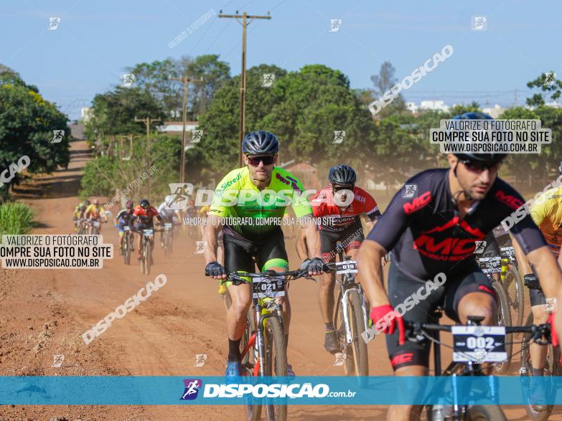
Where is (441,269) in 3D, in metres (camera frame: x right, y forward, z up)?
(0.99, 4.58, -0.36)

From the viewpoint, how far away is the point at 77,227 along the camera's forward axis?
3166 centimetres

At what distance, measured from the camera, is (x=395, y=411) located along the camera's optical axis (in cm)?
411

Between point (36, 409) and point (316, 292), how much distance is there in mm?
9448

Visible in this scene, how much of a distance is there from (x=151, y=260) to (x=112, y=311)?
5.84 m

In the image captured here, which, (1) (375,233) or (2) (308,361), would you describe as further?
(2) (308,361)

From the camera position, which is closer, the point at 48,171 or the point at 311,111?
the point at 311,111

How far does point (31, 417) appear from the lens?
6931 millimetres

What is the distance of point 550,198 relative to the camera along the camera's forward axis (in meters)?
7.31

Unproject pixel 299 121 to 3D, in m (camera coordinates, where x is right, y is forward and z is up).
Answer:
(1.43, 56.88, 6.85)

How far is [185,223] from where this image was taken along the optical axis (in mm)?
31962

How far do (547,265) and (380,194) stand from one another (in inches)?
2138

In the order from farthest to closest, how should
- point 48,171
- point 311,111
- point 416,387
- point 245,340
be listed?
point 48,171 > point 311,111 > point 245,340 > point 416,387

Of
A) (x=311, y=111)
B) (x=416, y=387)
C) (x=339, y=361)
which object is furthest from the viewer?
(x=311, y=111)

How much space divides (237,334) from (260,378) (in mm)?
602

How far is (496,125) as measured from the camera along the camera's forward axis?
170 inches

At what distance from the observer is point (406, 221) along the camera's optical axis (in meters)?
4.17

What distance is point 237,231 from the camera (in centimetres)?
700

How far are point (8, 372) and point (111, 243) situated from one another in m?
23.6

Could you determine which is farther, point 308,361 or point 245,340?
point 308,361

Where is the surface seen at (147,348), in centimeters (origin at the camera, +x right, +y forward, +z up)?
(-183, 1009, -189)

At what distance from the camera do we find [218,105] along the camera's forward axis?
64724 mm

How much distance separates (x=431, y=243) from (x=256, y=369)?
2308 millimetres
